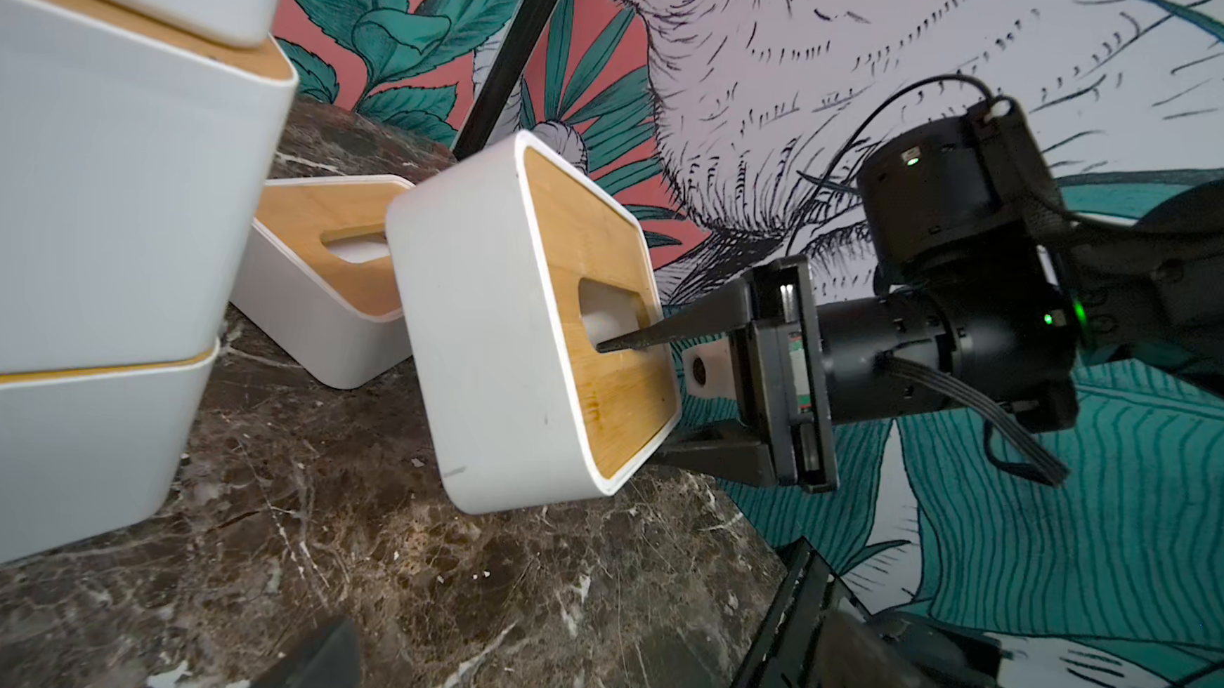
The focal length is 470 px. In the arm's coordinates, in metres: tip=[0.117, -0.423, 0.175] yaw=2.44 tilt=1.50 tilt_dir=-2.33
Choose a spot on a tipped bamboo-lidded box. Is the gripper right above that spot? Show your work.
Tipped bamboo-lidded box: at (506, 326)
Spot straight below the gripper: below the picture
Gap right in the picture ≈ -0.033 m
Gap up in the picture ≈ 0.083 m
Picture right, in the arm's axes = (cos(yaw), sin(yaw)) = (cos(2.44), sin(2.44)) = (-0.764, 0.645)
Picture up, in the arm's axes = (-sin(yaw), cos(yaw)) = (-0.645, -0.764)
Move = gap right × picture right + gap up × picture up = -0.033 × (-0.764, 0.645) + 0.083 × (-0.645, -0.764) = (-0.028, -0.085) m
Target = tip + move = (0.117, -0.423) + (-0.028, -0.085) = (0.089, -0.508) m
Distance to move = √((-0.028)² + (-0.085)²) = 0.089 m
Lined up (within 0.02 m)? 0.089 ≥ 0.02, so no
